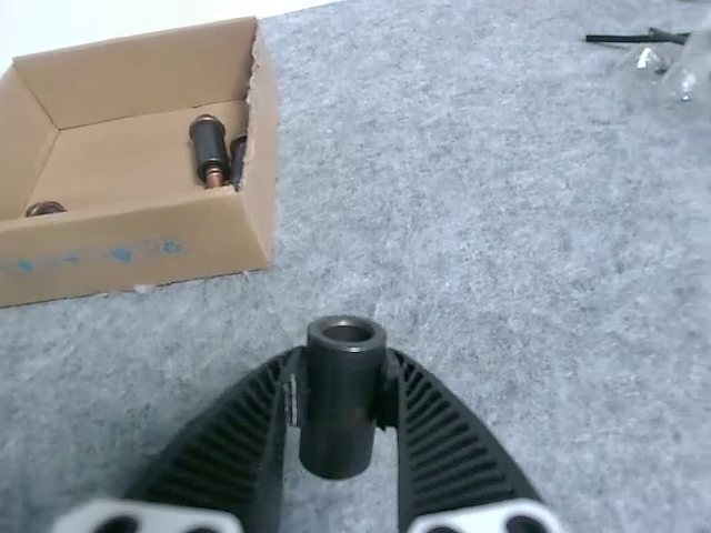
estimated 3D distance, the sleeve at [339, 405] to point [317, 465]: 20 mm
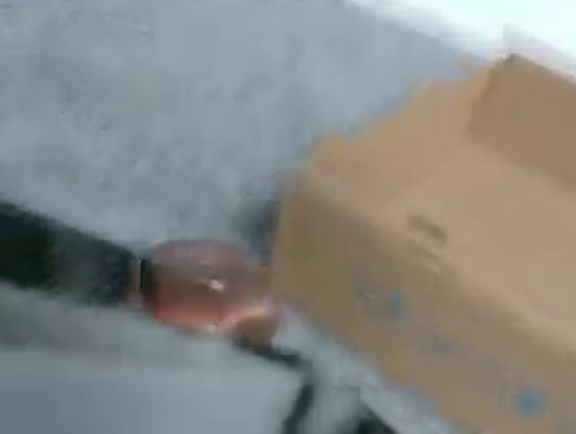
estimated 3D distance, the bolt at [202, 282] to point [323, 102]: 306 mm
